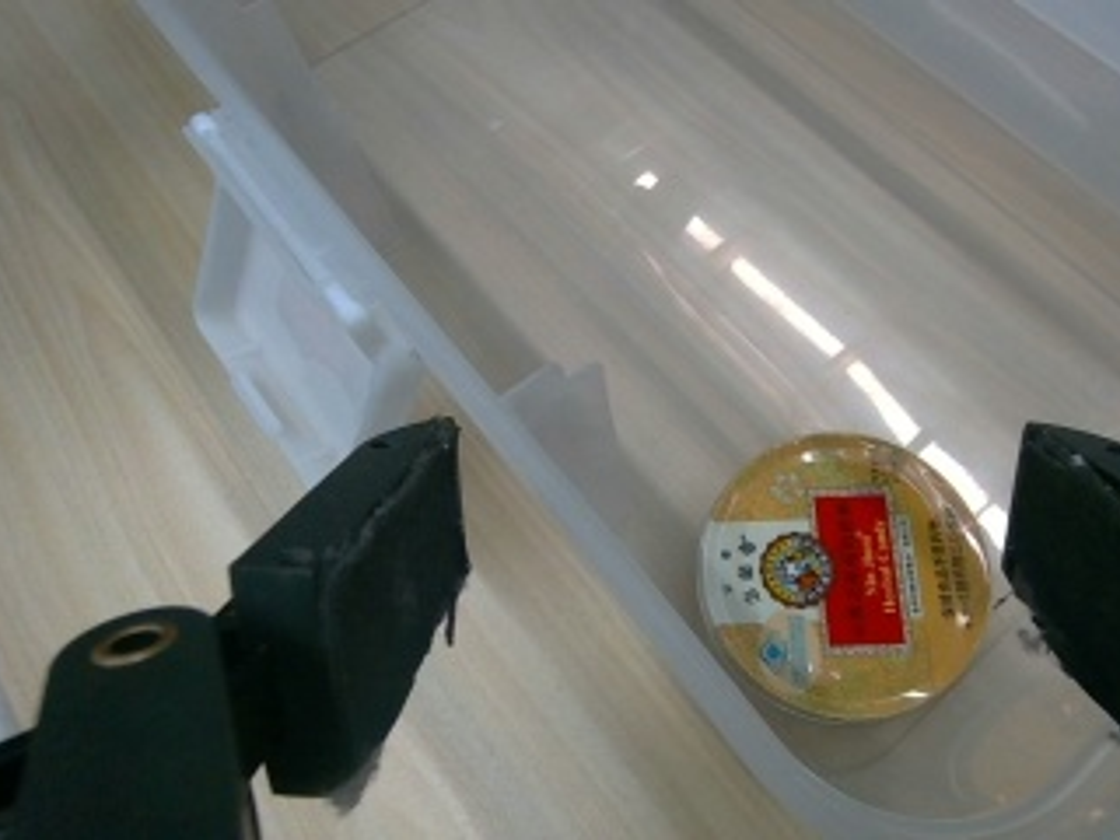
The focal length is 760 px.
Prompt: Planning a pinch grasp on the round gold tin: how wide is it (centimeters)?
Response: 6.7 cm.

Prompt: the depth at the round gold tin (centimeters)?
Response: 17.9 cm.

